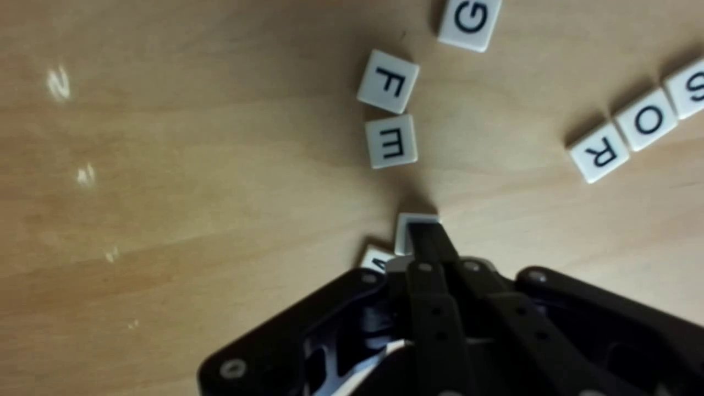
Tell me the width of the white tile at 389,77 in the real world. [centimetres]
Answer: 1.8 centimetres
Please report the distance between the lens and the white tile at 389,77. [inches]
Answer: 5.8 inches
